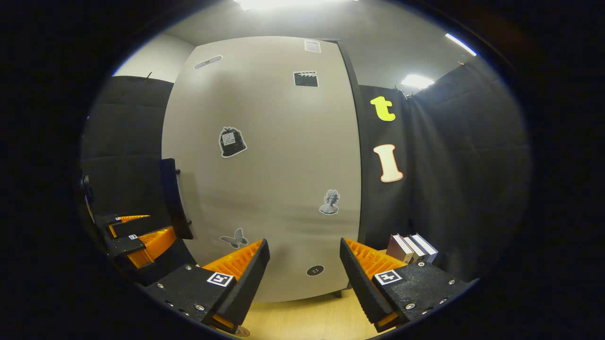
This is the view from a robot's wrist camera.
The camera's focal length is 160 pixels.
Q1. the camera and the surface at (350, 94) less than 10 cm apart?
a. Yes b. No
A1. b

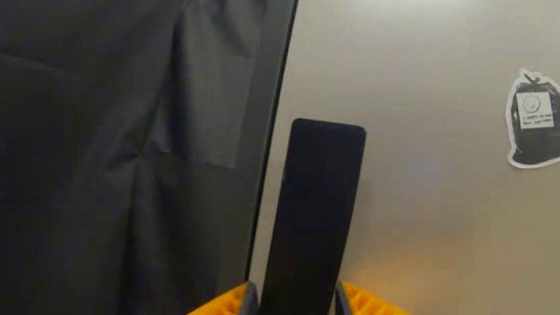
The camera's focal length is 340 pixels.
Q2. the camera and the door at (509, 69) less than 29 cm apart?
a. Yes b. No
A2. a

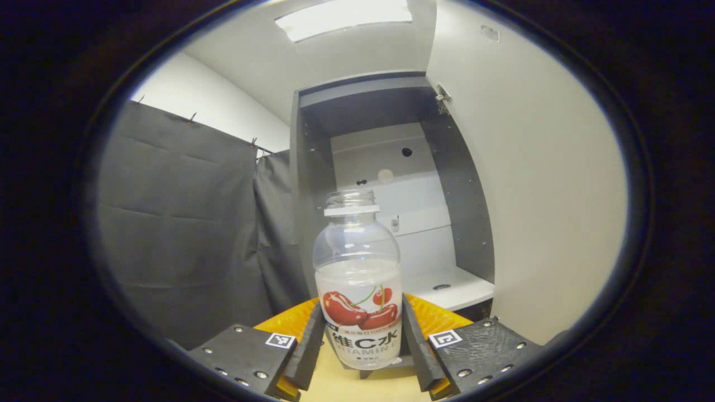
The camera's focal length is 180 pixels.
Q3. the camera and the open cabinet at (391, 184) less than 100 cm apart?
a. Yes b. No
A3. a

